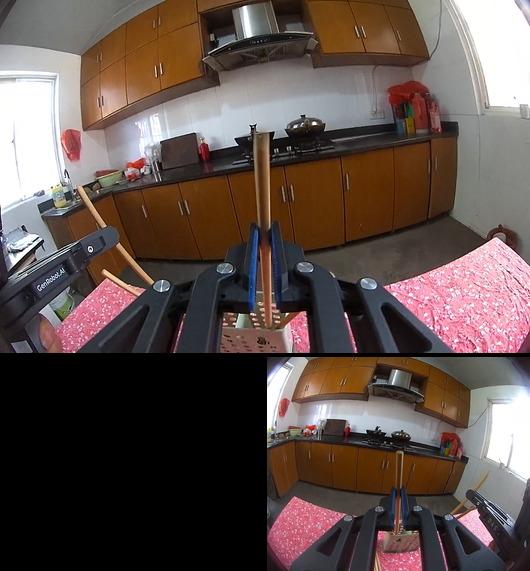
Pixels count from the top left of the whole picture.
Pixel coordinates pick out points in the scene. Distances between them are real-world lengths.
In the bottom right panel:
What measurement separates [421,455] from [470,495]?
1.296m

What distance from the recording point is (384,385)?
1069 millimetres

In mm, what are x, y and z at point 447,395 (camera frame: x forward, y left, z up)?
(1364, -888, 1249)

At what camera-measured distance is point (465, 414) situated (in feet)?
5.096

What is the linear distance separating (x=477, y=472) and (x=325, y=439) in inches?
100.33

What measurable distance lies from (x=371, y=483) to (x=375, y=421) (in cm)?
105.5

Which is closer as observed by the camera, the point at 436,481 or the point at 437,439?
the point at 436,481

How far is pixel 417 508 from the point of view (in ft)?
0.254

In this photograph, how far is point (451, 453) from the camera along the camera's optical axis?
1.779 metres

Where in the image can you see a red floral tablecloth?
(308, 526)

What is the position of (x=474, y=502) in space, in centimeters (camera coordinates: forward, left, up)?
(13.0, -13.4, -6.5)

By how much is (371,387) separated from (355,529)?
159.8cm

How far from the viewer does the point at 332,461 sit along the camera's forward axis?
1.169 m

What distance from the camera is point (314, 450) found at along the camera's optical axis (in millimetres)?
1045

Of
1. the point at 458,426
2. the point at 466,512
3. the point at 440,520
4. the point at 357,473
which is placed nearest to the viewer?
the point at 440,520

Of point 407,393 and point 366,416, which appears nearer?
point 407,393

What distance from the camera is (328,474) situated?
1.214 metres

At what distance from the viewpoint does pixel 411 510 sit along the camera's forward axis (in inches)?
3.04
